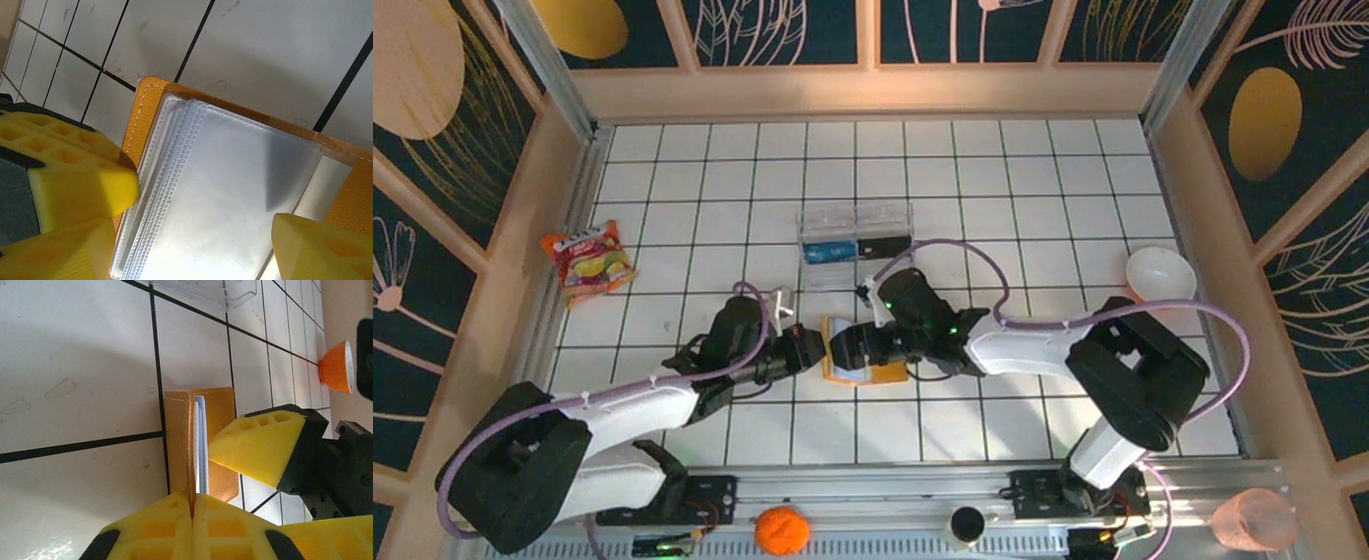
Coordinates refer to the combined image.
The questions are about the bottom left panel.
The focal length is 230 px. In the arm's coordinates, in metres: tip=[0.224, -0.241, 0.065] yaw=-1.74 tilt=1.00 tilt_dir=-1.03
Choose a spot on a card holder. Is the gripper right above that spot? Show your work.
Card holder: at (219, 405)
Going straight down, the gripper lands at: (112, 489)
Error right in the picture ≈ 0.080 m
Error up in the picture ≈ 0.057 m
Picture right, in the arm's axes = (cos(yaw), sin(yaw)) = (cos(-1.74), sin(-1.74)) = (-0.168, -0.986)
Picture up, in the arm's axes = (-sin(yaw), cos(yaw)) = (0.986, -0.168)
Move = error right · picture right + error up · picture up = 0.080 · (-0.168, -0.986) + 0.057 · (0.986, -0.168) = (0.043, -0.088) m
Goal = tip + move = (0.224, -0.241) + (0.043, -0.088) = (0.267, -0.329) m
Length of the move = √(0.043² + (-0.088)²) = 0.098 m
Lined up (within 0.02 m)? 0.098 ≥ 0.02, so no
